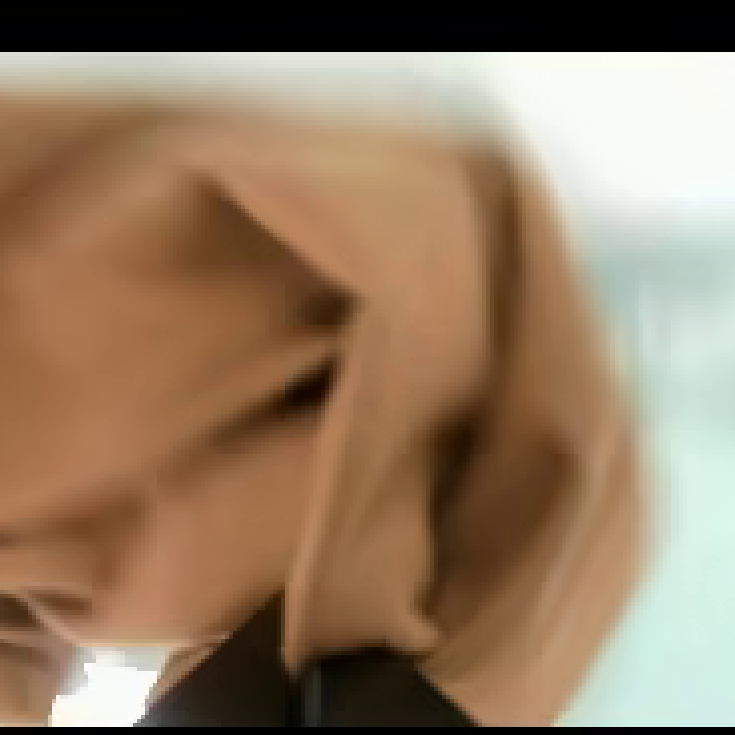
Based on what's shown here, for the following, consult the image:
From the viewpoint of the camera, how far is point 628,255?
0.20m

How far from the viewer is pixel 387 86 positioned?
0.689ft

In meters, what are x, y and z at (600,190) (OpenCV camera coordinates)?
(0.047, -0.036, 0.197)

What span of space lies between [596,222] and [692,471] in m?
0.06

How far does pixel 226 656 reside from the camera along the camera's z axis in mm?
150

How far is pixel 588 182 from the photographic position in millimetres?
198

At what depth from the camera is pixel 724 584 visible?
207mm

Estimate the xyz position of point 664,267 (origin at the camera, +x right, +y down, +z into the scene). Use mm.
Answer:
(60, -20, 197)

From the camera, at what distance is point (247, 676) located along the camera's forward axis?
14.2 centimetres

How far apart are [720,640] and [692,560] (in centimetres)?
2.0

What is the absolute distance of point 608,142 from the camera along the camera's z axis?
19.3 cm

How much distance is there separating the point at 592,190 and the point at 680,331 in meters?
0.03

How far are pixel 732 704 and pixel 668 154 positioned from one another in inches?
4.83

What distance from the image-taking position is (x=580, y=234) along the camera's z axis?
0.20m

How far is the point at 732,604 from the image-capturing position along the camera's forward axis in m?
0.21

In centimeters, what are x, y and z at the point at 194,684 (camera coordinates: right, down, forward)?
(-2.7, 4.9, 13.8)
